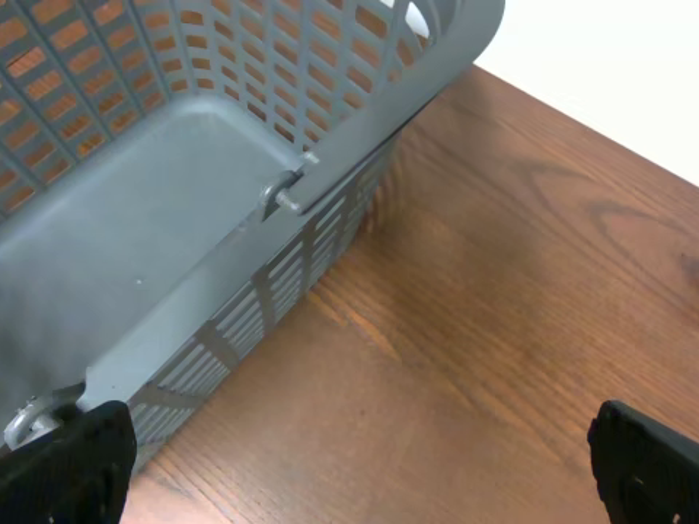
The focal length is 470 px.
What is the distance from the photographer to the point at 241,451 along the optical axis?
0.386m

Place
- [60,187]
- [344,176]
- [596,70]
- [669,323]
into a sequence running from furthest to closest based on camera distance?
[596,70]
[669,323]
[60,187]
[344,176]

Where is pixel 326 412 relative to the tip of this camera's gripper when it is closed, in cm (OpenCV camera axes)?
(-2.0, 9.4, 30.7)

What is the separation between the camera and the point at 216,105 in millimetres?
474

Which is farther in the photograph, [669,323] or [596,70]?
[596,70]

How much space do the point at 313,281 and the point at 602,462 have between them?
325 millimetres

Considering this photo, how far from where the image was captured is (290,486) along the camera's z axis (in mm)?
379

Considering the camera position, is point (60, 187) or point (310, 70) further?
point (60, 187)

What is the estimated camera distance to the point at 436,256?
0.463 metres

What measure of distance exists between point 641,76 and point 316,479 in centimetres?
49.3

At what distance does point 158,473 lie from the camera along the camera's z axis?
1.235 feet

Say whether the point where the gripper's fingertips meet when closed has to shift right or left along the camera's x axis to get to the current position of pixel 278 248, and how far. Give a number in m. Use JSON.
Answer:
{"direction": "left", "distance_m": 0.024}

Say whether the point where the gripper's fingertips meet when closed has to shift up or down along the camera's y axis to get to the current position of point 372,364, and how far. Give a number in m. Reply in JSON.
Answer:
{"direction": "down", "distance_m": 0.057}

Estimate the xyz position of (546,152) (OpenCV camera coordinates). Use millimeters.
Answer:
(219, -122, 519)

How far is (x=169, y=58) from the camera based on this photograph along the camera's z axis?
1.409 feet

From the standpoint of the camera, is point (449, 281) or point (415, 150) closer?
point (449, 281)

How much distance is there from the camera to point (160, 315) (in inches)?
5.56

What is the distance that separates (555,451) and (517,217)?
8.90 inches

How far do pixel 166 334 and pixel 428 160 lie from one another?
16.20 inches

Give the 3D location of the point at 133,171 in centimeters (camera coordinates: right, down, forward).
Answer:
(-20.2, -8.5, 44.4)

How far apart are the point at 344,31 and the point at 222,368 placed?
0.787 feet

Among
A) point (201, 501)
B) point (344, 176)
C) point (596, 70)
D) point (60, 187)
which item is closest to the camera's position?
point (344, 176)

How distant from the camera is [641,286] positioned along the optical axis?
1.525 feet

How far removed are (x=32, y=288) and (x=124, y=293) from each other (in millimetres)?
74

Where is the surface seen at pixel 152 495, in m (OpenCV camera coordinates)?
(-0.154, 0.183, 0.371)

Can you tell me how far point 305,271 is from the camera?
0.321 metres

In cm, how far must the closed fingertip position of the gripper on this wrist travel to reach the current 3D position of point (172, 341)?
7.0
